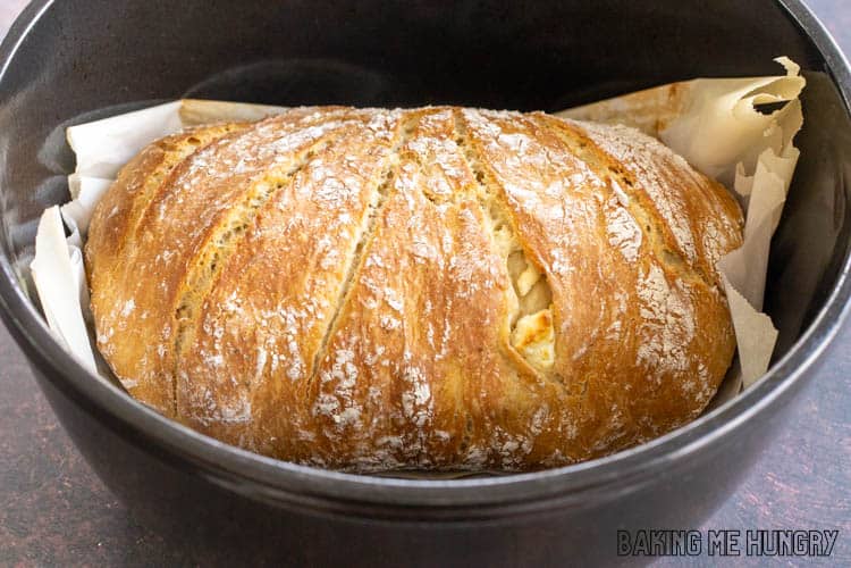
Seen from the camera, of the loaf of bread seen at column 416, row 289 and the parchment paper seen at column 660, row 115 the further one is the parchment paper.
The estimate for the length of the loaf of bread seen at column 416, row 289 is 21.1 centimetres.
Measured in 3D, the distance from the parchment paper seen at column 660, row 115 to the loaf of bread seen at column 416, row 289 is 14.1 centimetres.
